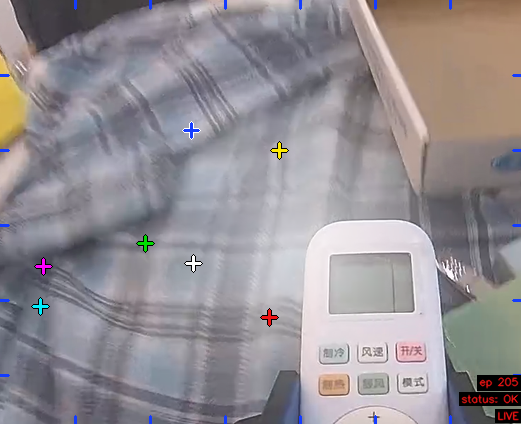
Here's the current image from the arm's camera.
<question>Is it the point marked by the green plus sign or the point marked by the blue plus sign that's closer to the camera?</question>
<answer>the point marked by the green plus sign</answer>
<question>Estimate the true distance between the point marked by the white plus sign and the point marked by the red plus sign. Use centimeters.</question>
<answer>approximately 4.8 centimeters</answer>
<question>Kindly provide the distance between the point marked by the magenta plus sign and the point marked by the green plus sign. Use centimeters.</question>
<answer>approximately 6.0 centimeters</answer>
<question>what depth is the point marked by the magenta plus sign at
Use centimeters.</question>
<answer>approximately 21.1 centimeters</answer>
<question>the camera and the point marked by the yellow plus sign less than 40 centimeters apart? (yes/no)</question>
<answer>yes</answer>
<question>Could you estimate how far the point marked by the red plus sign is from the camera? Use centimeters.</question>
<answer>approximately 17.3 centimeters</answer>
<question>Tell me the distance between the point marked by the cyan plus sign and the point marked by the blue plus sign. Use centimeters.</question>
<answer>approximately 12.7 centimeters</answer>
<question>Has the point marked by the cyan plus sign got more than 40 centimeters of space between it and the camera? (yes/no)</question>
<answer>no</answer>
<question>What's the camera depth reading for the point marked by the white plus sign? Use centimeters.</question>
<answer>approximately 20.0 centimeters</answer>
